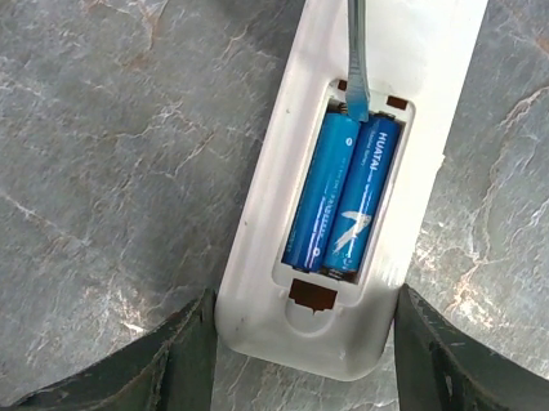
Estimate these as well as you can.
Which way, left or right in the image, would the remote control be shoved if the batteries were pushed straight into it?
[A] right [B] left
A
If the arm must approach the batteries from the side without crossing over the remote control in the image, should it come from the right or left?
[A] right [B] left
B
In a Cartesian frame with y pointing up over the image, would subtracting the y of the batteries from the y of the remote control give a positive or negative number?
[A] negative [B] positive
B
